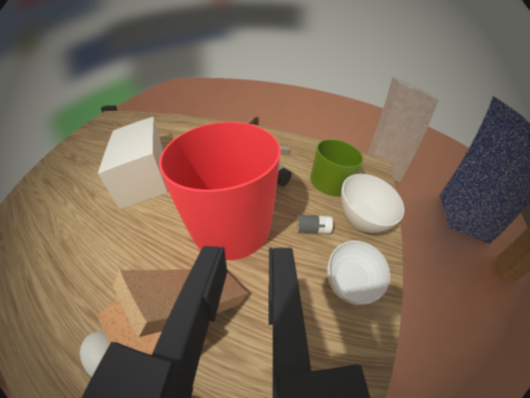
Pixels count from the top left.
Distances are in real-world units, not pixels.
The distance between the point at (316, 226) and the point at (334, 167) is 4.0in.
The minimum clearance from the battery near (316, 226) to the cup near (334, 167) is 2.5in.
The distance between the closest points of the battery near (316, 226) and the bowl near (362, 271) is 1.2in.
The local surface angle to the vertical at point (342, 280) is 89 degrees.
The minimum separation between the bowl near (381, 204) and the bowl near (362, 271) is 0.9in.
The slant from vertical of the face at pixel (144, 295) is 37 degrees.
